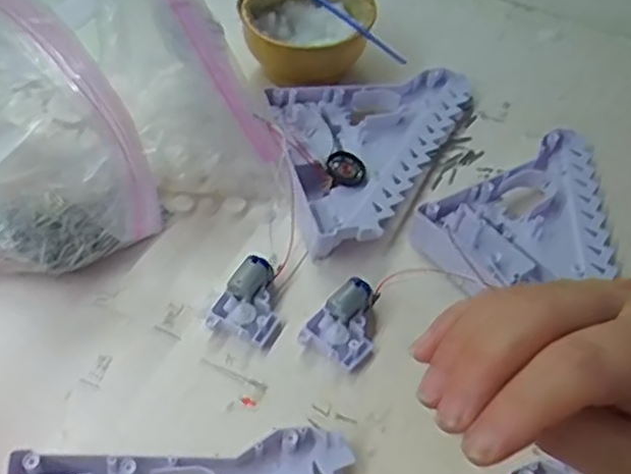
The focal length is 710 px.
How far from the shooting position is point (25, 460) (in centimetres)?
32.7

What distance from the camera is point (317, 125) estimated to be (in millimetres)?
491

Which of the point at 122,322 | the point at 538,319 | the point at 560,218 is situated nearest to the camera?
the point at 538,319

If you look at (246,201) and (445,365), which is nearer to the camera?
(445,365)

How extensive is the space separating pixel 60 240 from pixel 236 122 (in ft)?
0.423

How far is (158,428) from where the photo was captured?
0.371 metres

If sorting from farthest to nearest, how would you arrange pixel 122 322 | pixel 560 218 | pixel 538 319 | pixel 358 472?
pixel 560 218 → pixel 122 322 → pixel 358 472 → pixel 538 319

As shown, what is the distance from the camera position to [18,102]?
1.204 ft

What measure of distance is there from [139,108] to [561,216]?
11.00 inches

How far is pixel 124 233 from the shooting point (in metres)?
0.408

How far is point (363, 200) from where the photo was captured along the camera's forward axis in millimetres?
453

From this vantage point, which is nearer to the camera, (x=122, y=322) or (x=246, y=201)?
(x=122, y=322)

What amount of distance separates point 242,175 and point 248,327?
115 mm

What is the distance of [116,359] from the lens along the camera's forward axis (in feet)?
1.295

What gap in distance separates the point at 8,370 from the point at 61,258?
67 millimetres

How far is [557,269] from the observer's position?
0.427 m

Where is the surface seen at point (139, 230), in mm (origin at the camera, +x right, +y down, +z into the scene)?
(-101, -4, 411)

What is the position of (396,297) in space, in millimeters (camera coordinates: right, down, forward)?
(48, 36, 425)

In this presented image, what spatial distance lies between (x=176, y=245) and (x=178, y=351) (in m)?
0.073

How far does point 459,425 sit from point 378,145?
30.0 centimetres

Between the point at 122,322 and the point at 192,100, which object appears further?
the point at 192,100

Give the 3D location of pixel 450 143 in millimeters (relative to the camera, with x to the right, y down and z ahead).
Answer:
(97, -67, 513)

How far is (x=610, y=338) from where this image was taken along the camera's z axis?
0.210 metres
